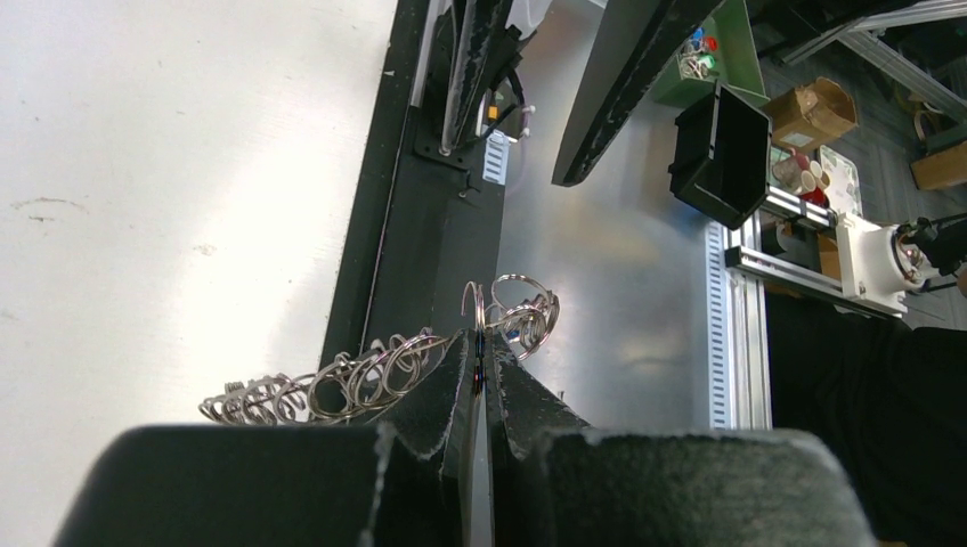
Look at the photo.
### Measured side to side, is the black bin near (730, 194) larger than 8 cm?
Yes.

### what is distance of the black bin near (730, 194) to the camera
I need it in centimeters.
About 74.0 cm from the camera.

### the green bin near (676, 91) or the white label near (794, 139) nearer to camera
Going with the green bin.

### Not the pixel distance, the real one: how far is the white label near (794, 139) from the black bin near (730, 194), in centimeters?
~202.1 cm

